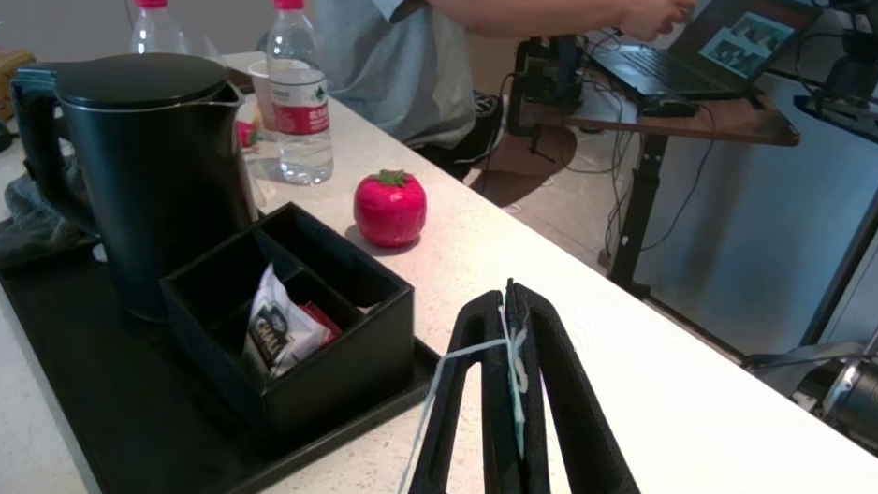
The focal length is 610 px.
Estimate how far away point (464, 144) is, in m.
1.36
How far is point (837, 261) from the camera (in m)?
1.39
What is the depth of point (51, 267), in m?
0.56
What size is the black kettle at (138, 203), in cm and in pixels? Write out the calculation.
True size: about 21.0 cm
Opposite edges: (123, 55), (150, 320)
Size in pixels = sqrt((150 - 123)^2 + (320 - 55)^2) = 266 px
